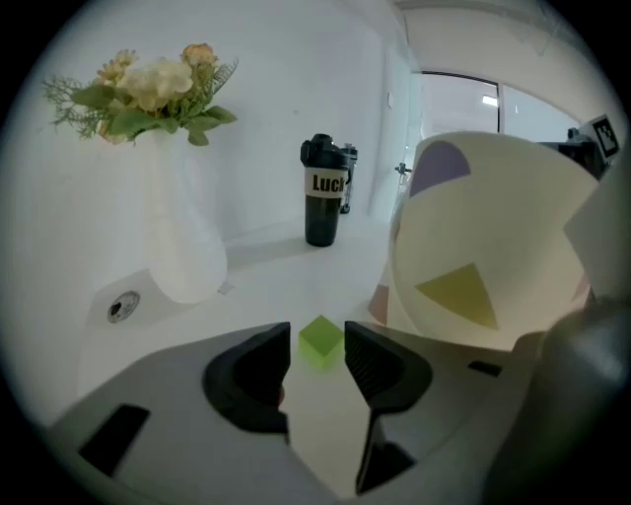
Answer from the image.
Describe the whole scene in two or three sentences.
A wide-angle camera looks past two black gripper fingers toward a small light green block on a white surface. Behind it are a white vase of pale flowers on the left, a dark tumbler with a light band in the middle, and a large cream-coloured rounded object with coloured shapes on the right. The walls are white, and a doorway or glass panel is visible in the background.
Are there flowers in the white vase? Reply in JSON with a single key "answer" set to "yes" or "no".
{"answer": "yes"}
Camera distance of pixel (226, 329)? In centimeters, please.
about 13.8 cm
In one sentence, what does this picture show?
It shows a gripper's black fingers near a small green block on a white surface, with a flower vase, a dark tumbler and a cream-coloured object decorated with coloured shapes around it.
